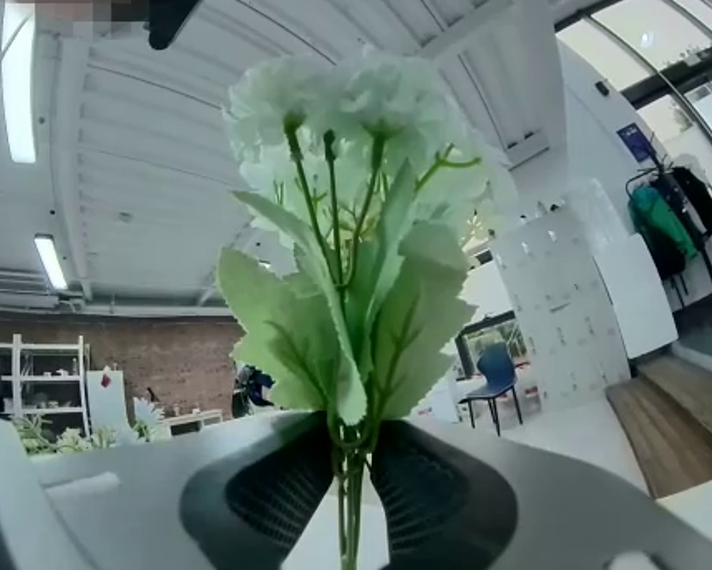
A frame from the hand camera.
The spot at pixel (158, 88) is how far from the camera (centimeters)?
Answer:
It's about 119 centimeters away.
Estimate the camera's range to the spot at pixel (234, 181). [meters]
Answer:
I'd say 2.27 meters.
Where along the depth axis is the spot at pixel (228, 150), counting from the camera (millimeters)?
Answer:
I'd estimate 1907 millimeters.
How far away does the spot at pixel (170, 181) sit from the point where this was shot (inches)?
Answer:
Approximately 78 inches.
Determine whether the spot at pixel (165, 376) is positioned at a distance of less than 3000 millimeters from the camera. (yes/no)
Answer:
No
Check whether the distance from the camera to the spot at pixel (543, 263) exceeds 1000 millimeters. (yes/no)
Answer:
Yes
